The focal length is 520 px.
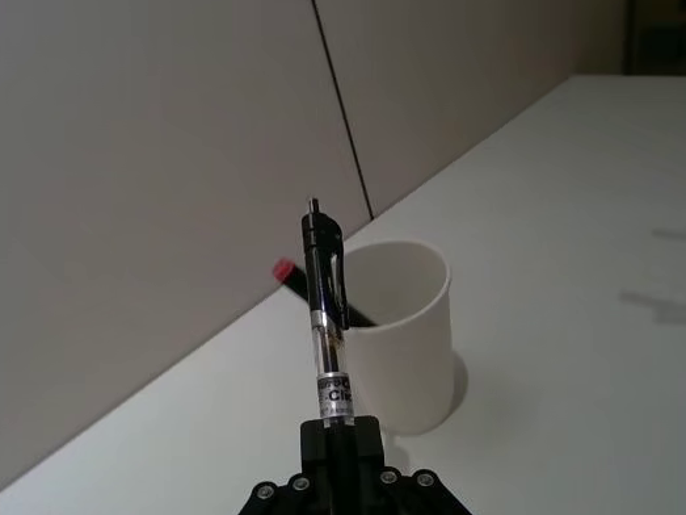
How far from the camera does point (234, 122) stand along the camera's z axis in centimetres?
42.7

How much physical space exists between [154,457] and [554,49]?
2.185ft

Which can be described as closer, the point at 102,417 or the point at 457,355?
the point at 457,355

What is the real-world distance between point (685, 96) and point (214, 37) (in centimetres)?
53.1

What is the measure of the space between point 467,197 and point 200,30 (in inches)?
11.27

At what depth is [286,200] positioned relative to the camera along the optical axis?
48.9cm

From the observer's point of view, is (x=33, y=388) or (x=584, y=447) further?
(x=33, y=388)

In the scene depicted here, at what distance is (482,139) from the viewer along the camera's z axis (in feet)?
2.132

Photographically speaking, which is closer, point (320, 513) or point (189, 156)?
point (320, 513)

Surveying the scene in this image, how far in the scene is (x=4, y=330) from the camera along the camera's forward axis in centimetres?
36.3

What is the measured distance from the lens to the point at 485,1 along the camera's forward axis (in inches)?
22.44

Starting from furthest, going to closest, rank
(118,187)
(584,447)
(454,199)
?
(454,199)
(118,187)
(584,447)

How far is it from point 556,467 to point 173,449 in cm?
24.0

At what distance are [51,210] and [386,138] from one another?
327mm

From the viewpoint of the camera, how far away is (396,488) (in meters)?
0.143

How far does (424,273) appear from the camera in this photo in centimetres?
32.5

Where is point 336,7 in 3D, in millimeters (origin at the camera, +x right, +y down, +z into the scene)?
(-6, -219, 452)

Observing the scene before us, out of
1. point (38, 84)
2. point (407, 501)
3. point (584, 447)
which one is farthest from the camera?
point (38, 84)

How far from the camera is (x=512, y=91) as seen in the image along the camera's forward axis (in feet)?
2.159

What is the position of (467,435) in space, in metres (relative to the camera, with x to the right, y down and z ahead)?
(0.075, 0.107, 0.314)

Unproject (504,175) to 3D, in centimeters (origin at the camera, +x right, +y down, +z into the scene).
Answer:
(16.4, -8.3, 53.3)

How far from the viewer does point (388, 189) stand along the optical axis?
57.0cm

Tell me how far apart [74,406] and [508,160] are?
0.477m
